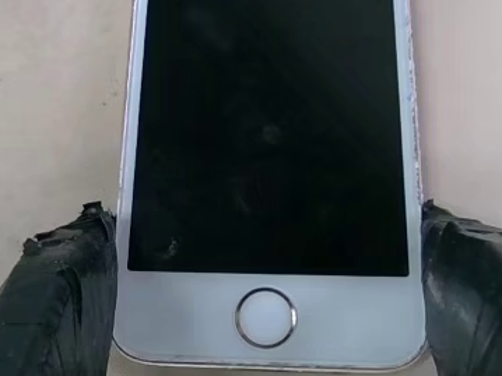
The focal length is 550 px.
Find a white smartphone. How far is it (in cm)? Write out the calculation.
Position in the image: (270, 210)
Edges: (126, 111), (414, 111)
Size in pixels = 414 - 126 = 288 px
True size ≈ 5.5 cm
Distance = focal length · true size / size in pixels = 550 · 5.5 / 288 = 10.5 cm
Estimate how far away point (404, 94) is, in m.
0.10
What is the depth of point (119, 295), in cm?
9.9
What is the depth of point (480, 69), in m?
0.12
